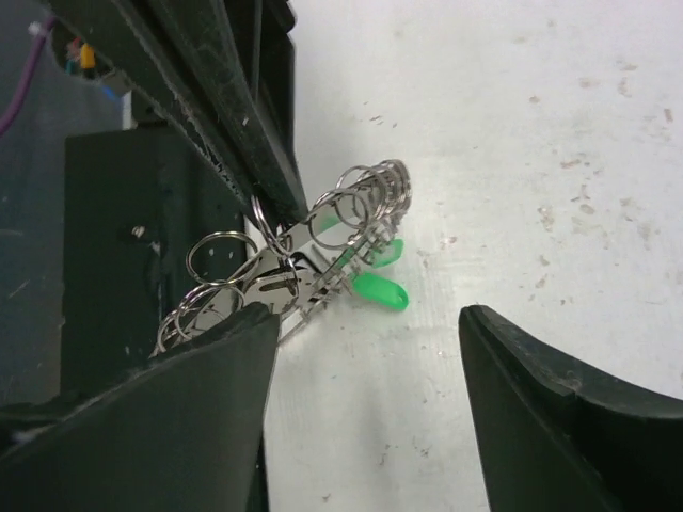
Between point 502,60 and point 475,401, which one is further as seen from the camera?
point 502,60

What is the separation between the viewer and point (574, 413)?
0.214 ft

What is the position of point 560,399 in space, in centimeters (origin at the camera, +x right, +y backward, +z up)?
(3.4, -7.0, -2.2)

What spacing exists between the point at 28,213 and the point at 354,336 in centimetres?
26.8

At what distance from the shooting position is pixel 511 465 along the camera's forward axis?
95 mm

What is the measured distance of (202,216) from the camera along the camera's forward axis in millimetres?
359

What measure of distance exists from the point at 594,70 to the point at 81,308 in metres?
0.443

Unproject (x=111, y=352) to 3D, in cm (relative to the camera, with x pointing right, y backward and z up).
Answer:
(-16.2, -33.9, -6.8)

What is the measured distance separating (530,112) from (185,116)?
0.315 meters

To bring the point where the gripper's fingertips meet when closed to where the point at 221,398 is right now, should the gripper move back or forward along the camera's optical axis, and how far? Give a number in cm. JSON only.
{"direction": "back", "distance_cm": 5.0}

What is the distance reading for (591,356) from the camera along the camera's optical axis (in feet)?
1.029

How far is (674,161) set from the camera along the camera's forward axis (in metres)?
0.344

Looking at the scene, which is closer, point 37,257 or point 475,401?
point 475,401

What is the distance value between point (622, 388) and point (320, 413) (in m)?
0.264

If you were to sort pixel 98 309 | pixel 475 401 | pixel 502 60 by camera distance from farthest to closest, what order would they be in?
1. pixel 502 60
2. pixel 98 309
3. pixel 475 401

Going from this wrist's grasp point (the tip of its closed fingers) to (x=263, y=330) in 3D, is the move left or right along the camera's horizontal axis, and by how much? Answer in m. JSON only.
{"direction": "left", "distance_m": 0.031}

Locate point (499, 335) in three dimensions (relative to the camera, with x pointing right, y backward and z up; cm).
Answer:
(3.8, -10.8, -1.9)

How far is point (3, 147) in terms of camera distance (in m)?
0.387

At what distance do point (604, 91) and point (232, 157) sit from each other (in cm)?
35.4

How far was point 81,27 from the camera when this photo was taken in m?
0.122

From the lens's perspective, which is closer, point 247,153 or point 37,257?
point 247,153

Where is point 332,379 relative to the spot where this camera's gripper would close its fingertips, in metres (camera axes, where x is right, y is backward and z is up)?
(-0.014, -0.174, -0.068)

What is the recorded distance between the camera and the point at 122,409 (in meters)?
0.067

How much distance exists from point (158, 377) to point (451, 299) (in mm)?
269

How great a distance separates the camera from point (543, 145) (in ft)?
1.165

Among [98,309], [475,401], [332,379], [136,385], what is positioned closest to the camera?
[136,385]

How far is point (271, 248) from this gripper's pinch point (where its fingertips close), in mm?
36
